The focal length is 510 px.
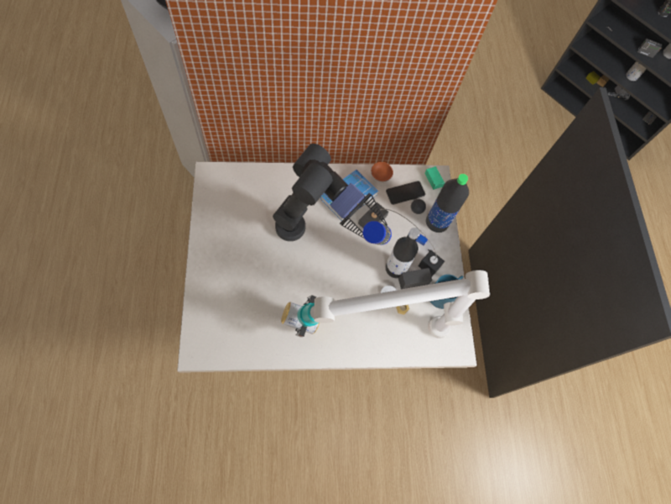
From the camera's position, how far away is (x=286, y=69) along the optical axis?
1.76m

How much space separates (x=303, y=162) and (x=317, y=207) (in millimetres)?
385

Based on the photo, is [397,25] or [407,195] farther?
[407,195]

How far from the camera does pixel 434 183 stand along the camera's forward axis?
1.89 metres

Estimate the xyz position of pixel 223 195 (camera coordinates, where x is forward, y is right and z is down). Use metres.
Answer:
(1.839, -0.407, -0.206)

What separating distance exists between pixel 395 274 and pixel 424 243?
0.563 ft

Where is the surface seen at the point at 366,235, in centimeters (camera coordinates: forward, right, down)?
(139.6, 8.7, -4.5)

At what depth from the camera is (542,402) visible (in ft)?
8.20

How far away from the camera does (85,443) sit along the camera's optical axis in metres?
2.28

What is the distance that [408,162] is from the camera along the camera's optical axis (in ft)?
7.65

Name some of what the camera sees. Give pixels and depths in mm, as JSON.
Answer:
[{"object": "block", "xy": [434, 177], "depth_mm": 1897}, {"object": "box", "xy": [415, 278], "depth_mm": 1698}, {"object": "bottle", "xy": [377, 233], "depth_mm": 1387}]

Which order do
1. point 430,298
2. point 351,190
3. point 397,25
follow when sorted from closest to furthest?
point 430,298 < point 351,190 < point 397,25

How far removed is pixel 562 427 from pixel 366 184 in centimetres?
159.4

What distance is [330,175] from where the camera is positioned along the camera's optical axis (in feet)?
4.70

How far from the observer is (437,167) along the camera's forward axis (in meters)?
1.95

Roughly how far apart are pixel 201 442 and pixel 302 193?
146.1cm

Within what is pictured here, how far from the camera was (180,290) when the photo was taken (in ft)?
8.48

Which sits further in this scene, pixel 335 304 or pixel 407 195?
pixel 407 195
